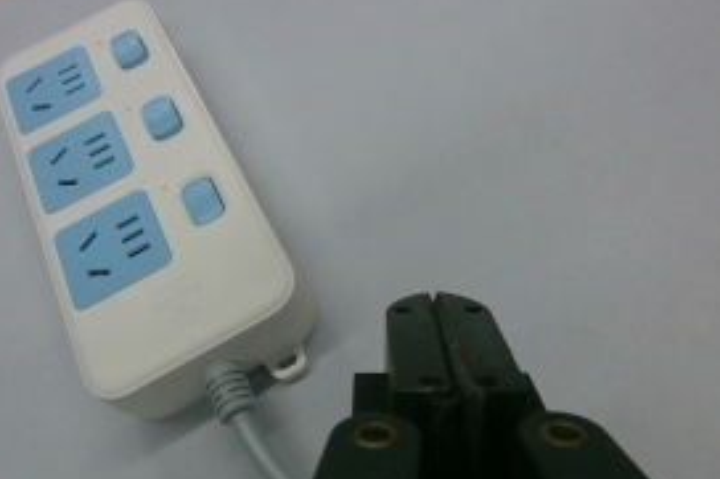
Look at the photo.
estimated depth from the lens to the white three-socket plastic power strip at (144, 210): 0.191 meters.
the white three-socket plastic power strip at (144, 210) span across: 0.071 meters.
